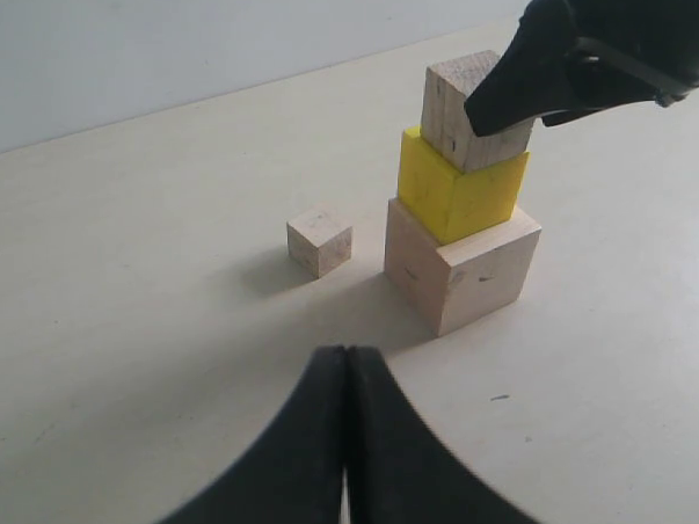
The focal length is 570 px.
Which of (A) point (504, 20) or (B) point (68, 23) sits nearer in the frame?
(B) point (68, 23)

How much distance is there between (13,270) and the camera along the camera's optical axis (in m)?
0.487

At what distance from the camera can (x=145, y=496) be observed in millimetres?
357

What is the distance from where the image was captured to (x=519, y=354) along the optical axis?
42.8 centimetres

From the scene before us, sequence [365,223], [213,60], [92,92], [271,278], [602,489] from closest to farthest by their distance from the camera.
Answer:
[602,489], [271,278], [365,223], [92,92], [213,60]

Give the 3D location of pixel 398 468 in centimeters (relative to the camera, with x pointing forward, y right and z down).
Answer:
(7.5, 0.6, 2.7)

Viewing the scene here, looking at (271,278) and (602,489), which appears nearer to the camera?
(602,489)

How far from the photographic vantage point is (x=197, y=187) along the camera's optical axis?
56.3cm

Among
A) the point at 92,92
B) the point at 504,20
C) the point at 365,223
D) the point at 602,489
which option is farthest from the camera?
the point at 504,20

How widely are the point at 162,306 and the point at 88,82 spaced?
0.973 ft

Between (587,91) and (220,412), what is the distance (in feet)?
0.979

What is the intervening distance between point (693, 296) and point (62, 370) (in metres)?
0.490

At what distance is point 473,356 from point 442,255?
8.9 cm

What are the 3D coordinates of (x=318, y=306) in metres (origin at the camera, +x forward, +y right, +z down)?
(0.458, -0.025, 0.036)

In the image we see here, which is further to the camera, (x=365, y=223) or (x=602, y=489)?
(x=365, y=223)

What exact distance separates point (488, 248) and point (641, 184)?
268 millimetres

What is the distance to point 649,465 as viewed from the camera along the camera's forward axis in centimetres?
37.1

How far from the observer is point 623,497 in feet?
1.173

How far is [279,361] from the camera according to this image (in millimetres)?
423

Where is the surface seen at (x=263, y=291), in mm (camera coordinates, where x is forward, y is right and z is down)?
(469, -70, 24)

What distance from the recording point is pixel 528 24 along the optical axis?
265mm

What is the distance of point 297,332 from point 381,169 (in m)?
0.218

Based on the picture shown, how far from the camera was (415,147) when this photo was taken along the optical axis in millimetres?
376
